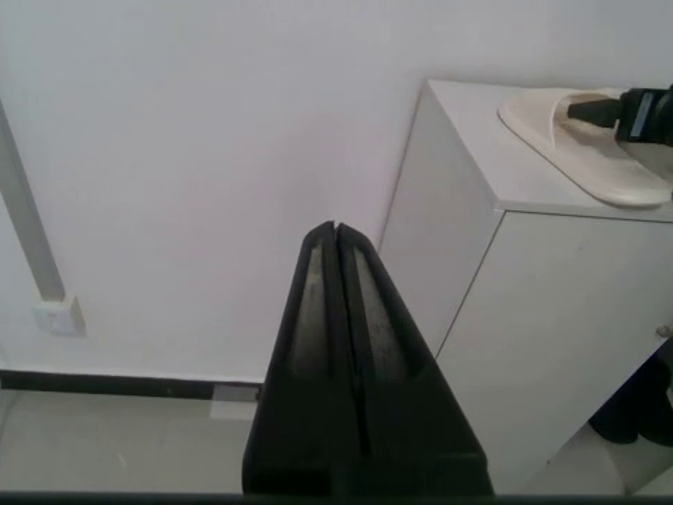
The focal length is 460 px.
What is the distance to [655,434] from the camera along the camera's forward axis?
842 millimetres

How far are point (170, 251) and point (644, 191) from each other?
0.72 m

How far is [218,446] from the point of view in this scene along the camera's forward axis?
1083 mm

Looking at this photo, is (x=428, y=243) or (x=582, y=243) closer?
(x=582, y=243)

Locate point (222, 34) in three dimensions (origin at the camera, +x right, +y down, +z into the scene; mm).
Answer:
(-158, -299, 616)

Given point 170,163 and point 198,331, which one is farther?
point 198,331

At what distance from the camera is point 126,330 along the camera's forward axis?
98.3 cm

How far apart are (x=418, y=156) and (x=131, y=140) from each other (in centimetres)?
44.3

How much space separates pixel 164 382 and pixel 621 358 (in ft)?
3.12

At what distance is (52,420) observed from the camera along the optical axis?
1055mm

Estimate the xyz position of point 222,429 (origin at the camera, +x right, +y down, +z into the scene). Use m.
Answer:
(-0.288, 0.444, 1.114)

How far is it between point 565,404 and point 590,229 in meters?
0.35

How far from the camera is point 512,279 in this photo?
0.49 meters

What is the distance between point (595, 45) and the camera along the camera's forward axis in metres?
0.68

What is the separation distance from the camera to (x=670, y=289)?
53.4 centimetres

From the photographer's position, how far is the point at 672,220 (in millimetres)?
466

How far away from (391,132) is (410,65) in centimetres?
10.2

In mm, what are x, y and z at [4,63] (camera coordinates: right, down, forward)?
(-472, -269, 610)

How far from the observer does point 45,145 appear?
68.9 cm

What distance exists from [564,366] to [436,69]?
0.45 metres

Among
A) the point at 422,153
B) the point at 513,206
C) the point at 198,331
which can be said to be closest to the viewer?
the point at 513,206

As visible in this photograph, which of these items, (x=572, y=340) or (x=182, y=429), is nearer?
(x=572, y=340)

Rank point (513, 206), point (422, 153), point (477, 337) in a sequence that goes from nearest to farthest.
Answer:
point (513, 206), point (477, 337), point (422, 153)
